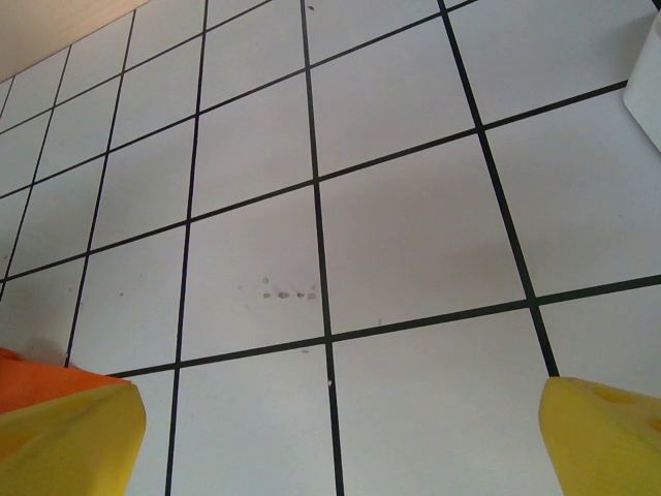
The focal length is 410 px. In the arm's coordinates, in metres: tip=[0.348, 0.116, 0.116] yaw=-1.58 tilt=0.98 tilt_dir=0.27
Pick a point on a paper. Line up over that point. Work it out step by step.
Paper: at (26, 365)
Spot straight below the gripper: (431, 427)
Error right in the picture ≈ -0.274 m
Error up in the picture ≈ 0.048 m
Picture right, in the arm's axes = (cos(yaw), sin(yaw)) = (cos(-1.58), sin(-1.58)) = (-0.009, -1.000)
Picture up, in the arm's axes = (-sin(yaw), cos(yaw)) = (1.000, -0.009)
Move = error right · picture right + error up · picture up = -0.274 · (-0.009, -1.000) + 0.048 · (1.000, -0.009) = (0.050, 0.274) m
New position = tip + move = (0.348, 0.116) + (0.050, 0.274) = (0.398, 0.390) m
Distance to move = √(0.050² + 0.274²) = 0.279 m
Lined up already (within 0.02 m)? 0.279 ≥ 0.02, so no
